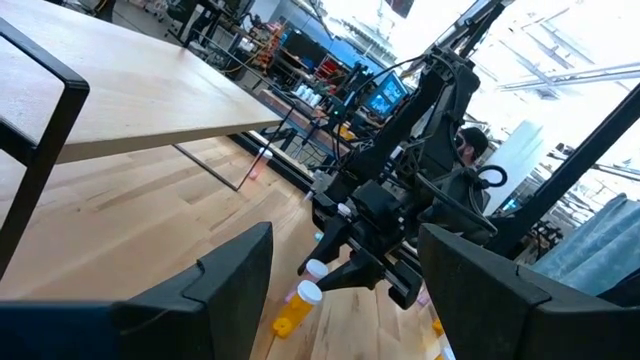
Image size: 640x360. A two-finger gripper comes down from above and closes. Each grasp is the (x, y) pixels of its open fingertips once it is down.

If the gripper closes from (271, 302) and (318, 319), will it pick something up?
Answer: Yes

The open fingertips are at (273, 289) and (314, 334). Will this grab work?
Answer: Yes

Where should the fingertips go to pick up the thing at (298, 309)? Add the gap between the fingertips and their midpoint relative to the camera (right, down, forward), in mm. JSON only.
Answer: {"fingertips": [[277, 294], [312, 325]], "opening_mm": 48, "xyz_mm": [-28, 132, 335]}

